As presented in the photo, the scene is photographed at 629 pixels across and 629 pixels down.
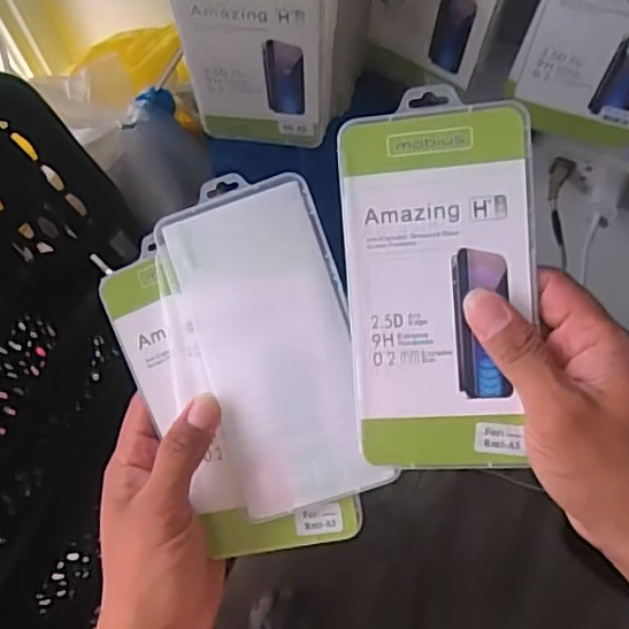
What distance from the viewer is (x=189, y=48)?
0.420 meters

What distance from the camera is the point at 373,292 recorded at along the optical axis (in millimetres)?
337

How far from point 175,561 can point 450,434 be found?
0.494 feet

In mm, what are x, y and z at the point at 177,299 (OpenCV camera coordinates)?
(-78, -8, 377)

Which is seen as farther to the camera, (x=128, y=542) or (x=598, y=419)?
(x=128, y=542)

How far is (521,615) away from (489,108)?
47.69 inches

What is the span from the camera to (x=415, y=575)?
1336 millimetres

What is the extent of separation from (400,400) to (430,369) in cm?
2.2

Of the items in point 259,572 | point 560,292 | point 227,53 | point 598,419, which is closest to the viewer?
point 598,419

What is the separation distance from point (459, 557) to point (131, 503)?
1.131 metres

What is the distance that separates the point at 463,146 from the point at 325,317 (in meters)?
0.115

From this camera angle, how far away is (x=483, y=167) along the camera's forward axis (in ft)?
1.061

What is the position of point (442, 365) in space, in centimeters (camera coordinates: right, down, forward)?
(6.3, 2.5, 33.8)

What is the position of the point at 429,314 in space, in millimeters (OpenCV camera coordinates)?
(57, 0, 335)

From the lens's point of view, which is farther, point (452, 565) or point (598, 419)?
point (452, 565)

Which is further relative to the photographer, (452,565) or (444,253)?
(452,565)

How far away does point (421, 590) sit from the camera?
132.8cm

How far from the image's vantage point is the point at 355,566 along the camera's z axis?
1327 millimetres

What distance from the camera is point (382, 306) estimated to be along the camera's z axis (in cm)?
33.7

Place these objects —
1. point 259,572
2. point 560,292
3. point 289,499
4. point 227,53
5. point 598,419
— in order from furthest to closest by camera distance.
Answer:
point 259,572 → point 227,53 → point 289,499 → point 560,292 → point 598,419

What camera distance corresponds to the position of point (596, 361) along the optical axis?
0.994 feet

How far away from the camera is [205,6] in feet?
1.267

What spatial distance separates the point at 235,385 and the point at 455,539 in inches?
43.58
